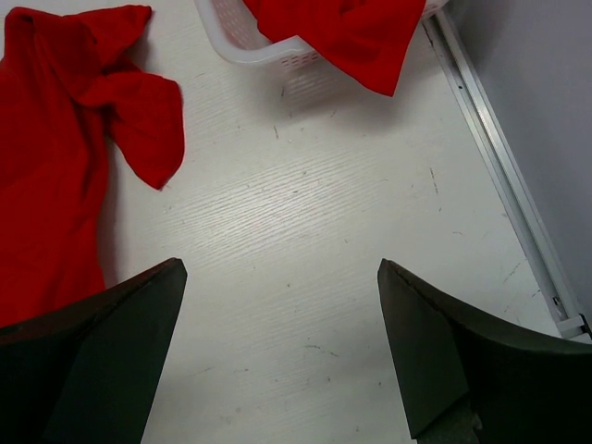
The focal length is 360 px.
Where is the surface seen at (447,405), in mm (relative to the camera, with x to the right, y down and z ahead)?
(35, 42, 84)

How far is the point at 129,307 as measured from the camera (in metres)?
0.100

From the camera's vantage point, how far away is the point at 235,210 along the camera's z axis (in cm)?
39.2

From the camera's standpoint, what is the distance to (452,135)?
373 mm

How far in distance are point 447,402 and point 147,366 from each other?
8.7 cm

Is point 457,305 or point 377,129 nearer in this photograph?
point 457,305

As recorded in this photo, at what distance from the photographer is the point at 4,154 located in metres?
0.421

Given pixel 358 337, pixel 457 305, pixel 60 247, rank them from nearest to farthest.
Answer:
pixel 457 305
pixel 358 337
pixel 60 247

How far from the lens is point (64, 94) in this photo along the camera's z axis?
36.0 centimetres

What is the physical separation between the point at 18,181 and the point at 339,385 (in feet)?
1.418

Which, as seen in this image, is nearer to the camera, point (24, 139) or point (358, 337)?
point (358, 337)

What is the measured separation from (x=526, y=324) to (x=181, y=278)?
351 millimetres

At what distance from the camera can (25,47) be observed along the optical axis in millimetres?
333

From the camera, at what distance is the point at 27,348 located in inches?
2.46

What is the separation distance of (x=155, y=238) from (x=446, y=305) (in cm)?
36.2

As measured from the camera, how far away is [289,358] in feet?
1.232

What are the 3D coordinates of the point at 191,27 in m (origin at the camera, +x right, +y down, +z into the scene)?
(-0.121, -0.230, 0.412)
